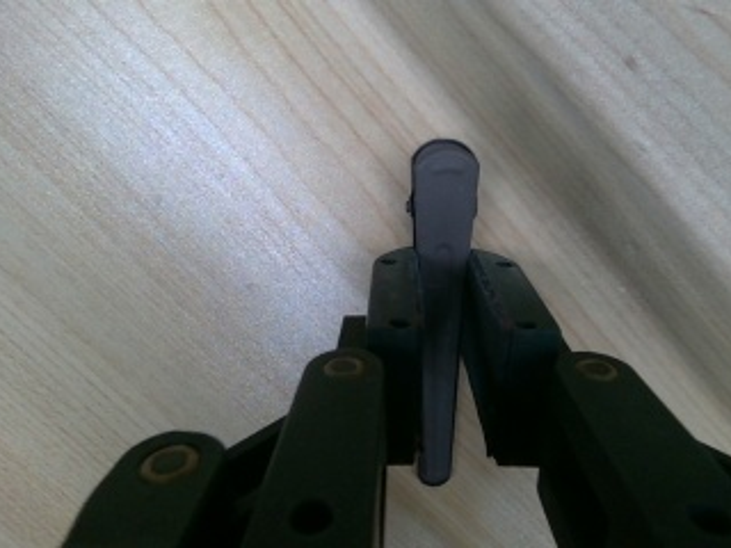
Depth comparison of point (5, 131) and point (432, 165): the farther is point (5, 131).
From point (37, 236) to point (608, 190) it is 12.6 cm.
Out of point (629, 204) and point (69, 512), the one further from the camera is point (69, 512).
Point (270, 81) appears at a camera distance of 10.4 cm.
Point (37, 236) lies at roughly 11.6 cm from the camera.
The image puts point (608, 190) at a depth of 10.1 cm.
